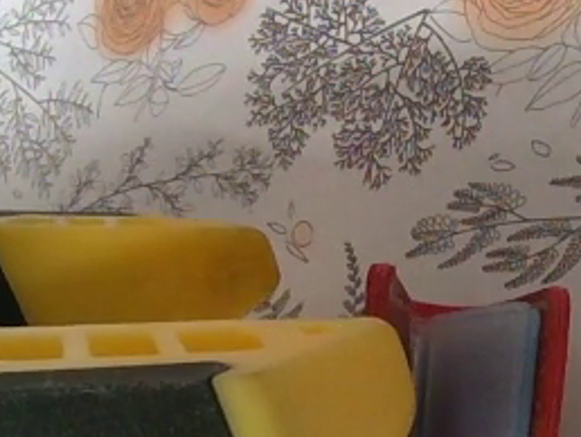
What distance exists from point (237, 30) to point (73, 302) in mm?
115

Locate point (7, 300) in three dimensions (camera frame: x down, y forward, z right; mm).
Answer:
(18, 192, -60)

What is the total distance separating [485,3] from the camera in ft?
0.728

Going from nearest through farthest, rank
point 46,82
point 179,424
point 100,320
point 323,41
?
1. point 179,424
2. point 100,320
3. point 323,41
4. point 46,82

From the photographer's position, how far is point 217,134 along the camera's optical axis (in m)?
0.275

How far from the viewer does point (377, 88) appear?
0.238 meters

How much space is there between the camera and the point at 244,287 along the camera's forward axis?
0.674 feet

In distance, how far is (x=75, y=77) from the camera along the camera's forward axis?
12.85 inches

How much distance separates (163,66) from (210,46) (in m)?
0.021

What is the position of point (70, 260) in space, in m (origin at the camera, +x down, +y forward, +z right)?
(0.009, 0.194, -0.047)

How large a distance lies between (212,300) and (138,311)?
1.7cm

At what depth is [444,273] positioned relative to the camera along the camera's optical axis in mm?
215

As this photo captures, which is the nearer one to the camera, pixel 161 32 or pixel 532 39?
pixel 532 39

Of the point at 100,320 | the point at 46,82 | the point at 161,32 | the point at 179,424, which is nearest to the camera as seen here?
the point at 179,424

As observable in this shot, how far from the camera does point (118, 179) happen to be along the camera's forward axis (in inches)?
11.86

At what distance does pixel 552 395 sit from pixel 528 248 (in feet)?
0.212

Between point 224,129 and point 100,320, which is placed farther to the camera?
point 224,129

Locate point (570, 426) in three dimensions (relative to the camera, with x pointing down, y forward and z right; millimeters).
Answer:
(46, 186, 62)

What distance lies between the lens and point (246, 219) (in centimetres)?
26.1

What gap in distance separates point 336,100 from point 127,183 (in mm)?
86

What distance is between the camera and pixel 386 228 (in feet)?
0.749

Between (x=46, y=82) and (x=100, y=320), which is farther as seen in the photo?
(x=46, y=82)

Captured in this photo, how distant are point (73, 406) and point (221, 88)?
0.198 metres
